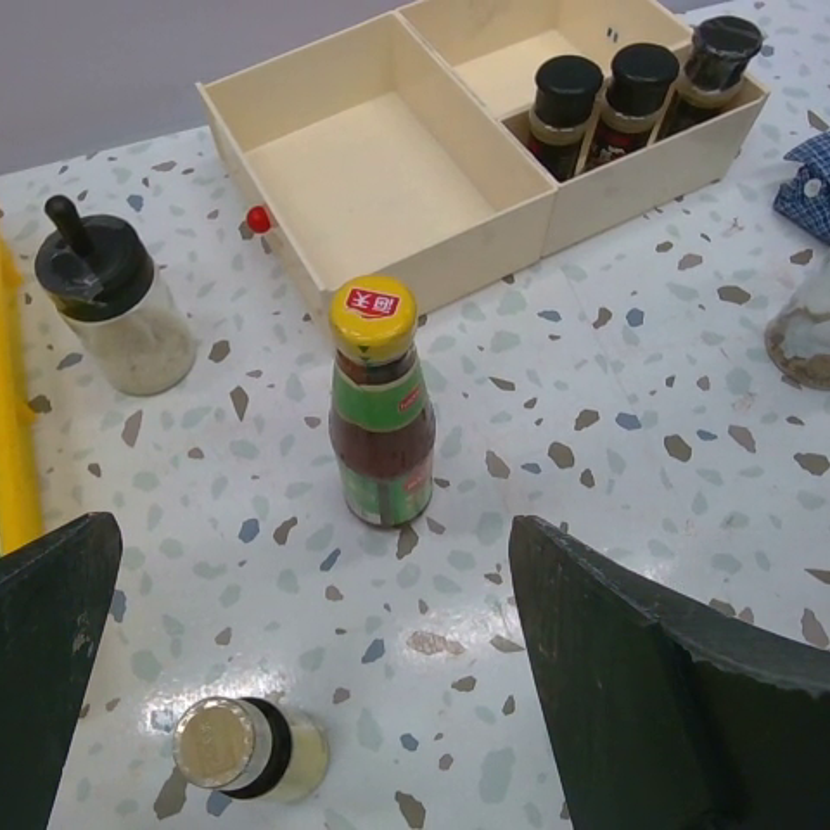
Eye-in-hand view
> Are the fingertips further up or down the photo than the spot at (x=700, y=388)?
The fingertips are further down in the photo.
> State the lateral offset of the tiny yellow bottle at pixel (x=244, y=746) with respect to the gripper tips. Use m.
0.026 meters to the left, more or less.
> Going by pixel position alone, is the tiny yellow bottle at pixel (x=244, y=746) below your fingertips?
Yes.
